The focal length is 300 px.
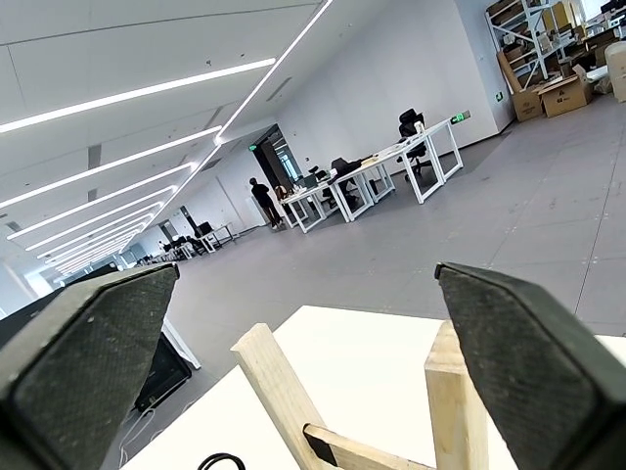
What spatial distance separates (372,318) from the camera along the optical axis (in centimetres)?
61.3

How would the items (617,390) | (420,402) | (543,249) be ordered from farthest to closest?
(543,249) → (420,402) → (617,390)

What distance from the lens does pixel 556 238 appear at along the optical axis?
5.636 ft

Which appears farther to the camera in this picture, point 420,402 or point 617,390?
point 420,402

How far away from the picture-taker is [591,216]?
1712 mm

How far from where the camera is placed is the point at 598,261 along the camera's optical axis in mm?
1403

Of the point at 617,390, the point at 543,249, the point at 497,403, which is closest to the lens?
the point at 617,390

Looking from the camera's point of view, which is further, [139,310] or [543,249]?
[543,249]

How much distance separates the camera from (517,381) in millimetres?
65

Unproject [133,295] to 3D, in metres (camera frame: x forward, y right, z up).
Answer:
(0.077, -0.045, -0.010)

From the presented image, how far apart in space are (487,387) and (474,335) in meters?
0.013

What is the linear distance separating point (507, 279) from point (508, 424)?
0.033 m

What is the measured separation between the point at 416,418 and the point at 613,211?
2066mm

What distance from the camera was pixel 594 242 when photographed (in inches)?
60.09

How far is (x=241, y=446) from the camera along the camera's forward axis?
0.477 meters

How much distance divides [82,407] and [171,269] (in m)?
0.043

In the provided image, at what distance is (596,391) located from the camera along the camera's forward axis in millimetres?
51

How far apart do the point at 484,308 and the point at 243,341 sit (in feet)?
0.607

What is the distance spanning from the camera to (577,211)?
1.821m

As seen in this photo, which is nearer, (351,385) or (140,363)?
(140,363)

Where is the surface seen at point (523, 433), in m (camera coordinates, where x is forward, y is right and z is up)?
(0.065, 0.047, -0.039)

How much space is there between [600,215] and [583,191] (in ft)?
1.294

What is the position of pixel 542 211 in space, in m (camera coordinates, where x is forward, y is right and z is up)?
(2.029, 1.592, 0.289)
